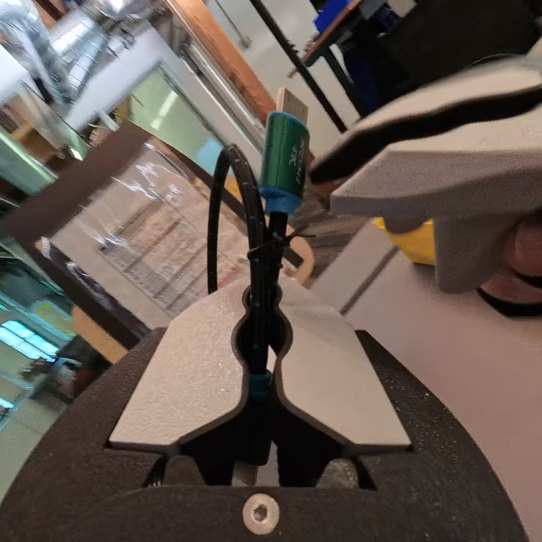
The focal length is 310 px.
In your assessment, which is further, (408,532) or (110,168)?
(110,168)

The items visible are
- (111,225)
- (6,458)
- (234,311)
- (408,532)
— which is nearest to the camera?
(408,532)

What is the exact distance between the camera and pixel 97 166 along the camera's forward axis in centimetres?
52.5

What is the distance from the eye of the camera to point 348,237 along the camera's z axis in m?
2.564

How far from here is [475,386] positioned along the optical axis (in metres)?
0.321

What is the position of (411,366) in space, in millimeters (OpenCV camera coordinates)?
(181, 126, 391)

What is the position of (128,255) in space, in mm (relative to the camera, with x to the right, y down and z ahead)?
(-217, -21, 465)

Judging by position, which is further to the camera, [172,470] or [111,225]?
[111,225]

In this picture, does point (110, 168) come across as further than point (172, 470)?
Yes

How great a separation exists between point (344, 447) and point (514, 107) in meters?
0.125

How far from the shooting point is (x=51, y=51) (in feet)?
8.165

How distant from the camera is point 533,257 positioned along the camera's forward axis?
0.326ft

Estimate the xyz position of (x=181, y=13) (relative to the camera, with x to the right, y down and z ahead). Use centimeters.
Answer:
(-73.5, -206.0, 268.5)

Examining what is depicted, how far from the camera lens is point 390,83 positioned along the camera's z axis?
266.5cm

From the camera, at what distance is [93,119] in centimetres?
357.0

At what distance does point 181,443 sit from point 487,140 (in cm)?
10.7

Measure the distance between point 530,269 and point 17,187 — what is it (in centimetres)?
611.6

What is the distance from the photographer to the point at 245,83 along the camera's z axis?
2863 mm

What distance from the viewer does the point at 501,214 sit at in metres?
0.097

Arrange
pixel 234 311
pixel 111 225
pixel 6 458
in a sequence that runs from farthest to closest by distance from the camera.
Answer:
pixel 6 458 → pixel 111 225 → pixel 234 311

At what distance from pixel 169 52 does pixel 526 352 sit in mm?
4649

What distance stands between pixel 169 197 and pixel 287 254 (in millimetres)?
207

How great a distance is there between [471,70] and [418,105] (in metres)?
0.042
